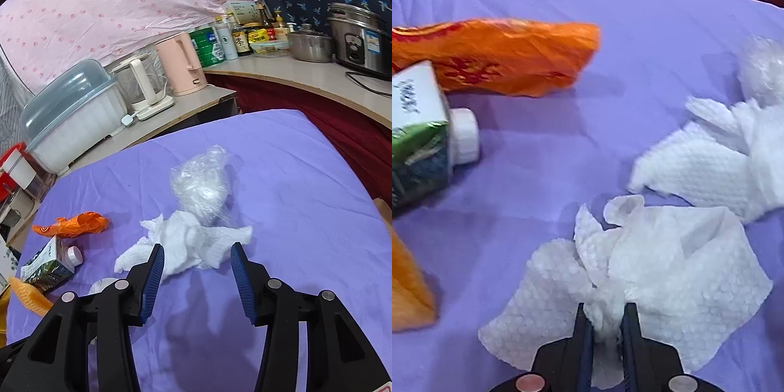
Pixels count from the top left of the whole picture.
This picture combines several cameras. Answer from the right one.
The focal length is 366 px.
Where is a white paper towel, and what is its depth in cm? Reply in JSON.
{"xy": [683, 272], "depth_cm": 13.7}
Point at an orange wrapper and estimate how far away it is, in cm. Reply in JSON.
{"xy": [475, 55], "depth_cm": 14.2}
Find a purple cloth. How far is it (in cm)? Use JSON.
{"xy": [665, 10], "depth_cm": 27.8}
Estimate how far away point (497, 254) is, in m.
0.15
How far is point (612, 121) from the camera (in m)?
0.20
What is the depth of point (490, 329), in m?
0.13
